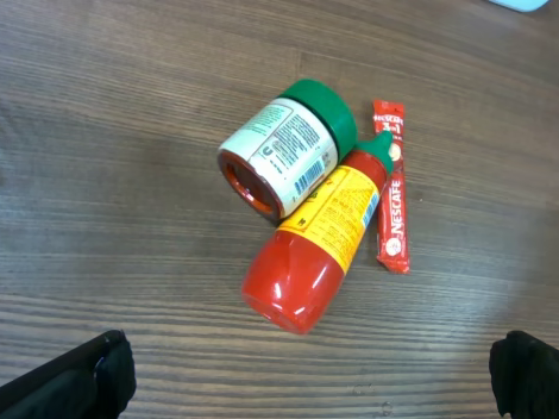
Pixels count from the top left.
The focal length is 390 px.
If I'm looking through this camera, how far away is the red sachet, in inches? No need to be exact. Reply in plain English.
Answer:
From where the picture was taken, the red sachet is about 14 inches away.
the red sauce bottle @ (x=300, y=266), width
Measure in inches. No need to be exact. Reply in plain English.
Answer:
To fit around the red sauce bottle @ (x=300, y=266), the fingers should spread 2 inches.
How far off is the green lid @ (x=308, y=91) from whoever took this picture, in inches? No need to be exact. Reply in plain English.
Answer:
The z-distance from the camera to the green lid @ (x=308, y=91) is 10 inches.
